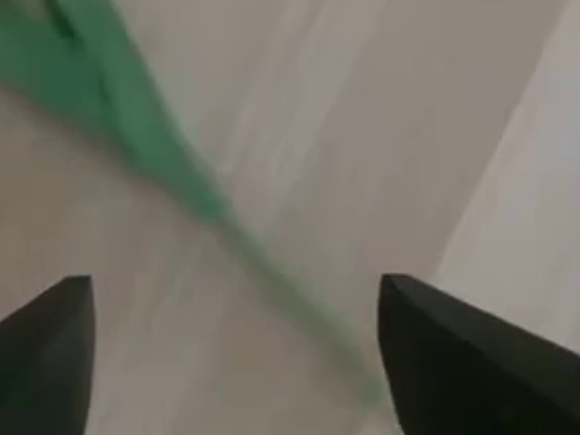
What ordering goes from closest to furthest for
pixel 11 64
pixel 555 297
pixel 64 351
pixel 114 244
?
pixel 64 351
pixel 11 64
pixel 114 244
pixel 555 297

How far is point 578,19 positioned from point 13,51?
0.158 m

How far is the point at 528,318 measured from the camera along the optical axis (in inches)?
8.07

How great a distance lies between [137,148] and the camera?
0.143 metres

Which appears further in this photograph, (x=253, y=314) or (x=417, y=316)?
(x=253, y=314)

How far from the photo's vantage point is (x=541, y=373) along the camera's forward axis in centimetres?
7.9

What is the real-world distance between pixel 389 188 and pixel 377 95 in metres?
0.024

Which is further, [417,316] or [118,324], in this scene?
[118,324]

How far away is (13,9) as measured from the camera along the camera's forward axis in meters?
0.128

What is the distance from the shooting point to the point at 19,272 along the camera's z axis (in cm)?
15.1

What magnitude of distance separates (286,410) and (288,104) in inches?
3.08

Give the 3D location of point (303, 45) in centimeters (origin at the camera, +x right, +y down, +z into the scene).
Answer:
(0.3, -4.4, 17.4)

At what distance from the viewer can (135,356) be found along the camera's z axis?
16.3cm

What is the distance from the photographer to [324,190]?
0.179 m

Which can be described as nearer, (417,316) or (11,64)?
(417,316)

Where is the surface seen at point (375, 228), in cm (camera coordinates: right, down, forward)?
(2.1, 0.3, 18.5)

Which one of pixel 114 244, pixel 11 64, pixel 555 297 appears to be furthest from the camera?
pixel 555 297

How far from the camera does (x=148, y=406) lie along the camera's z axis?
164 millimetres

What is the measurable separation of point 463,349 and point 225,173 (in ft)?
0.313

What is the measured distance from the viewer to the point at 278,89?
6.79 inches

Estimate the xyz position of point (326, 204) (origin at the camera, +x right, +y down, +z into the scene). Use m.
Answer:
(0.009, -0.003, 0.179)

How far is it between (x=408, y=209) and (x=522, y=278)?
4.1 centimetres
